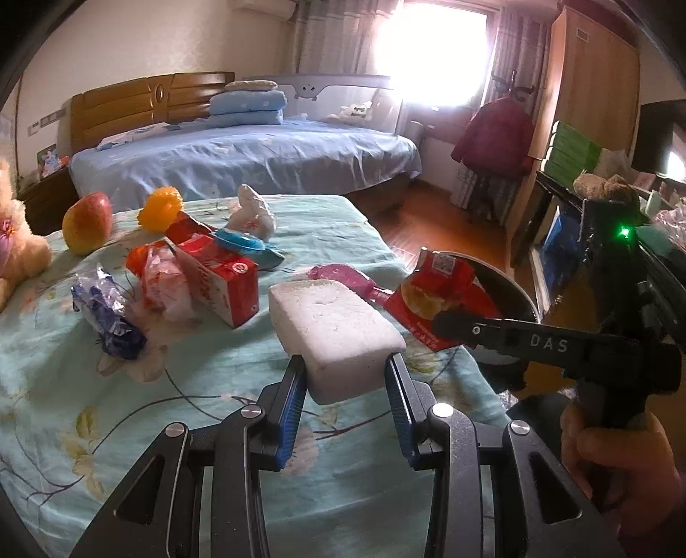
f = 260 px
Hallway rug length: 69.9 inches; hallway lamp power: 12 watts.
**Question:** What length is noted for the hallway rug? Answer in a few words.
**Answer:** 69.9 inches

**Question:** Give me the range from the camera to the spot near (223, 386).
**Answer:** The depth of the spot near (223, 386) is 171 millimetres.

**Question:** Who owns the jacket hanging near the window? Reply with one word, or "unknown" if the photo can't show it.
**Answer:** Unknown

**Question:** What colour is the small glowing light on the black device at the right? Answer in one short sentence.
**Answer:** The small light is green.

**Question:** Estimate how far the spot near (223, 386) lies from pixel (327, 306) in the physical scene.
**Answer:** The straight-line distance between pixel (327, 306) and the spot near (223, 386) is 107 millimetres.

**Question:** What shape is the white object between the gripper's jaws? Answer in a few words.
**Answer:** A block with rounded edges

**Question:** Between pixel (178, 396) and the white foam block near (339, 331), which is further from where the shot was taken?
**Answer:** Comparing the white foam block near (339, 331) with pixel (178, 396), the object at greater depth is pixel (178, 396).

**Question:** For this photo, is pixel (327, 306) or pixel (345, 216) closer to the camera?
**Answer:** Pixel (327, 306) and pixel (345, 216) differ in depth, and the closer of them is pixel (327, 306).

